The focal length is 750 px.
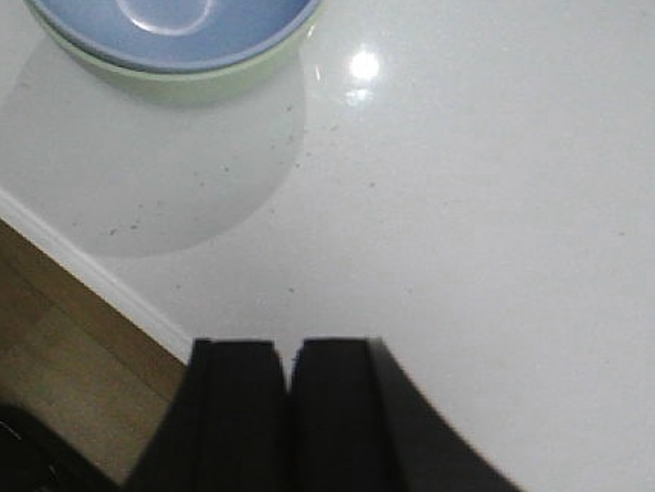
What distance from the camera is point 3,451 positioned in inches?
35.36

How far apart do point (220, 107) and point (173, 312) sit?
9.9 centimetres

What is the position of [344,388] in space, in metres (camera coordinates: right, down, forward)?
(0.002, 0.019, 0.101)

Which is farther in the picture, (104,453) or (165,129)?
(104,453)

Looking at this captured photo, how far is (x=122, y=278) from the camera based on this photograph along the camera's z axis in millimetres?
312

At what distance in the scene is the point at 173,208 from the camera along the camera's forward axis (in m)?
0.324

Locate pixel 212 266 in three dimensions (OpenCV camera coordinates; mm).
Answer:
(-49, 9, 318)

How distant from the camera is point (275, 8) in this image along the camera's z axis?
32.9 cm

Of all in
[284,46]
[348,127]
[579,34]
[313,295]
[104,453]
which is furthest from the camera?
[104,453]

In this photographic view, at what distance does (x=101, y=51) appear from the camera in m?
0.269

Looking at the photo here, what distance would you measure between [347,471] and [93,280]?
0.802 feet

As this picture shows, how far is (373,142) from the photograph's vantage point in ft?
1.131

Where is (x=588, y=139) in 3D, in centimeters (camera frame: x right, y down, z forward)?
(12.0, -4.9, 35.6)

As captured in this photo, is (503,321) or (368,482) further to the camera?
(503,321)

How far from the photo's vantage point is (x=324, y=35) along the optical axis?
1.189 ft

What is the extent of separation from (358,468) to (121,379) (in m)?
0.993

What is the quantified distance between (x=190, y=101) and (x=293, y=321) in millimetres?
102

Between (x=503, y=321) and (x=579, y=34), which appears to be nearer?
(x=503, y=321)

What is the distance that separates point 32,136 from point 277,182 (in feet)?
0.368

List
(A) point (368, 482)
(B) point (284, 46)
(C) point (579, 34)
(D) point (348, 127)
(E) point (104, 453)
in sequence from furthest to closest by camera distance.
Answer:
1. (E) point (104, 453)
2. (C) point (579, 34)
3. (D) point (348, 127)
4. (B) point (284, 46)
5. (A) point (368, 482)

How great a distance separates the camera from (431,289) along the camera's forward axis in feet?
1.065

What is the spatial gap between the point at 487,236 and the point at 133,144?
0.162 meters

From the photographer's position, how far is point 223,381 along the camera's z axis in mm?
98
